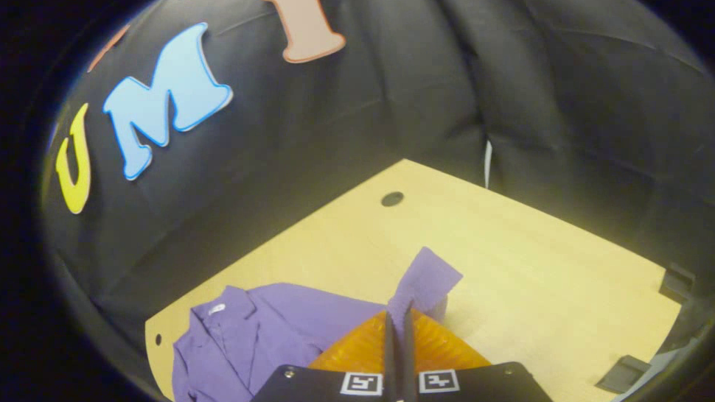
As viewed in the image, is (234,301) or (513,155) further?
(513,155)

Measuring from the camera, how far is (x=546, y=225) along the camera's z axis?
297 millimetres

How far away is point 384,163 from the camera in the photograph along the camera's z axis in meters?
0.633

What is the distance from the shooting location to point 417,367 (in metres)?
0.071

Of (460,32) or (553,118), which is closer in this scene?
(553,118)

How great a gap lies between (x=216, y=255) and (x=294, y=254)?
0.818 ft

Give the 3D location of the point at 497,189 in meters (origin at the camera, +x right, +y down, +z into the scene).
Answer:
(0.458, -0.046, 0.678)

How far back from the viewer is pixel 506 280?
261 mm

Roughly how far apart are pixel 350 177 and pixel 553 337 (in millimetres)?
573

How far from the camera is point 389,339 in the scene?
102mm

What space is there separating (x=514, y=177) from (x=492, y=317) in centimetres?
54.4

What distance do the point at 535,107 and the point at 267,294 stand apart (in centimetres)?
75.4

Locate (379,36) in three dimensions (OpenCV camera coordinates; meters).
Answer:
(0.029, -0.454, 0.443)

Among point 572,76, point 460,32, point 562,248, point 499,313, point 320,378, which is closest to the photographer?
point 320,378

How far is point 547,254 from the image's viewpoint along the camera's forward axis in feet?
0.845

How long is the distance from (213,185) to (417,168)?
0.514 metres

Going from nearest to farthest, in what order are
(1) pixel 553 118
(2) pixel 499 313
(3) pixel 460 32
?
(2) pixel 499 313 < (1) pixel 553 118 < (3) pixel 460 32

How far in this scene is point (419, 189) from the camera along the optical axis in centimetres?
52.1

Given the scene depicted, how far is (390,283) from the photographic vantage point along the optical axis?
33.8cm

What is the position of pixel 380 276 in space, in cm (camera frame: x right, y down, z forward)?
(3.4, 13.6, 35.7)

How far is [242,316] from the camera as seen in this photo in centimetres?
36.0

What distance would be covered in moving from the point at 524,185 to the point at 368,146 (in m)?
0.478

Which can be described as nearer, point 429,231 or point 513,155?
point 429,231
